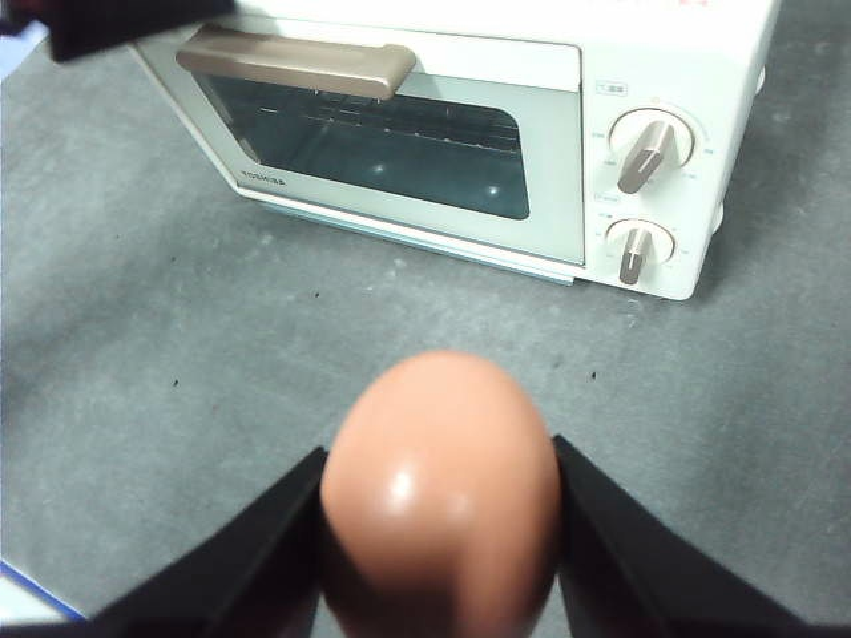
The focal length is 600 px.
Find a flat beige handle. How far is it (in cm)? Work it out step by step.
Position in the image: (299, 63)
Opposite edges: (292, 87), (297, 39)
Size in the image = sqrt((297 - 292)**2 + (87 - 39)**2) = 48 px
Physical size ~ 2.5 cm
Depth = focal length * physical size / size in the image = 600 * 2.5 / 48 = 31.2 cm
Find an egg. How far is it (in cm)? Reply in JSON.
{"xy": [438, 496], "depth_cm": 8.7}
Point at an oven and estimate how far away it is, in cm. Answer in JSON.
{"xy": [452, 148], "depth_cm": 47.9}
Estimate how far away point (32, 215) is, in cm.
58.9
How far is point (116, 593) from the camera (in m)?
0.378
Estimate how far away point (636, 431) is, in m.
0.358
